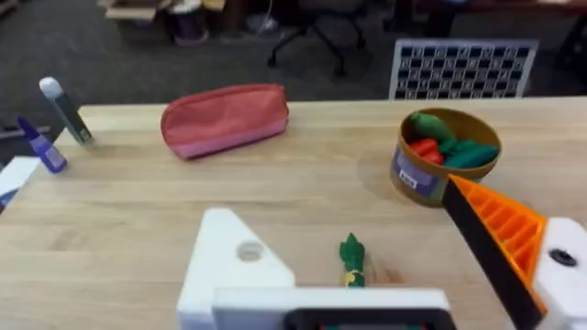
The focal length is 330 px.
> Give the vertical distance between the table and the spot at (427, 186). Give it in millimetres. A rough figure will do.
51 mm
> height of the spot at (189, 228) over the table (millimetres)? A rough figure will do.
0 mm
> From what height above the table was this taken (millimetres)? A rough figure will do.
425 mm
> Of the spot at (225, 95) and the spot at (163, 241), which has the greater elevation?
the spot at (225, 95)
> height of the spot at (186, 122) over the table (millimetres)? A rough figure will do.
61 mm
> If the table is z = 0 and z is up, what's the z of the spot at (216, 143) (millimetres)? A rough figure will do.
17 mm
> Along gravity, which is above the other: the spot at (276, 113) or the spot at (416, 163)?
the spot at (416, 163)
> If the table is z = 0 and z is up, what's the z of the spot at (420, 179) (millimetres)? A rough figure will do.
59 mm
